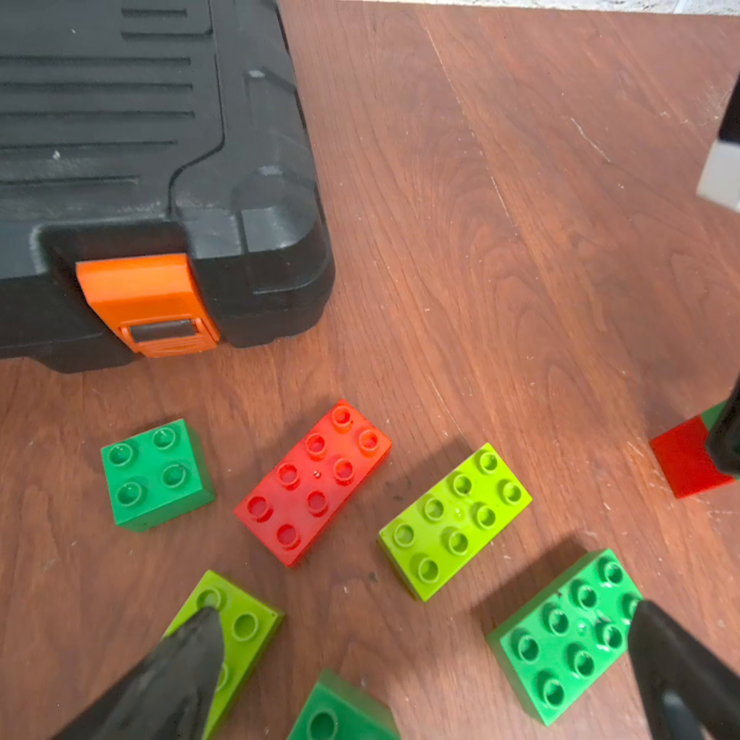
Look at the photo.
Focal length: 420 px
In the end effector frame, what up/down move lines me up with the case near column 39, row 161, in centimeters? -> Up 8.7 centimetres
What is the fingertip distance to the green square, in centimeters? -> 13.6 centimetres
Quick one: depth of the case, in centimeters? -> 14.9 centimetres
Which way should I jog the tool to line it up with the case, left or right? -> Left
